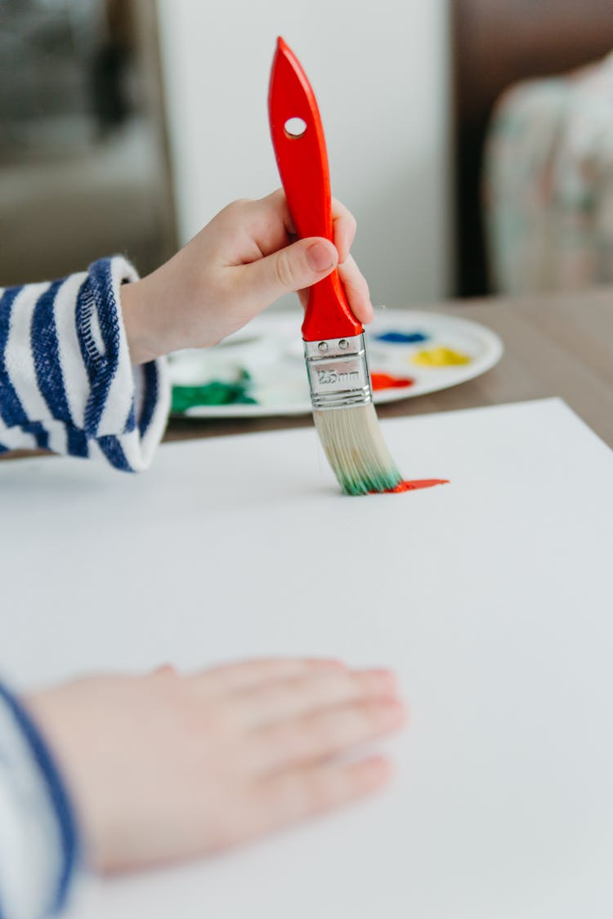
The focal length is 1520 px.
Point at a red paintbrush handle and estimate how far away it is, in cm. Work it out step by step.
Position in the image: (307, 186)
Edge pixels: (279, 37), (334, 336)
Span in the image = sqrt((334 - 279)^2 + (336 - 37)^2) = 304 px
Physical span: about 11.8 cm
Depth = focal length * physical span / span in the image = 1520 * 11.8 / 304 = 59.0 cm
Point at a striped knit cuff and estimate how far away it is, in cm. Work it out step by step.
Position in the image: (114, 375)
Edge pixels: (97, 261), (136, 470)
Span in the image = sqrt((136 - 97)^2 + (470 - 261)^2) = 213 px
Physical span: about 9.3 cm
Depth = focal length * physical span / span in the image = 1520 * 9.3 / 213 = 66.4 cm
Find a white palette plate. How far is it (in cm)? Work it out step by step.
Position in the image: (288, 370)
Edge pixels: (170, 376), (501, 343)
Span in the image = sqrt((501 - 170)^2 + (376 - 343)^2) = 333 px
Physical span: about 18.0 cm
Depth = focal length * physical span / span in the image = 1520 * 18.0 / 333 = 82.2 cm
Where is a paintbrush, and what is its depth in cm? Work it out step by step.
Position in the image: (327, 295)
Edge pixels: (279, 37), (364, 493)
Span in the image = sqrt((364 - 279)^2 + (493 - 37)^2) = 464 px
Physical span: about 18.6 cm
Depth = focal length * physical span / span in the image = 1520 * 18.6 / 464 = 60.9 cm
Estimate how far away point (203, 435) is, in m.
0.748
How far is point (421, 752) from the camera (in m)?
0.484
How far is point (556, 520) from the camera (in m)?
0.614
